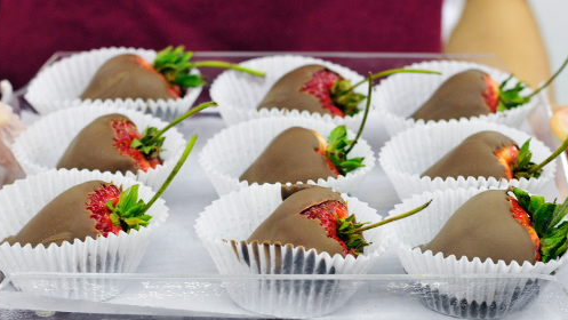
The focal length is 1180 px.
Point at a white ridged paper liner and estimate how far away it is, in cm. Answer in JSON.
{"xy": [65, 255], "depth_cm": 39.7}
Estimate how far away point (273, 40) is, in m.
0.593
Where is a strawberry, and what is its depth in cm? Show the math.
Location: (89, 212)
Opposite edges: (2, 241), (194, 141)
Apparent span = sqrt((194 - 2)^2 + (241 - 141)^2) = 216 px
Real span: about 7.5 cm
Depth = focal length * real span / apparent span = 1180 * 7.5 / 216 = 41.0 cm
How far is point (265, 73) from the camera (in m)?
0.550
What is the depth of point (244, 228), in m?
0.423
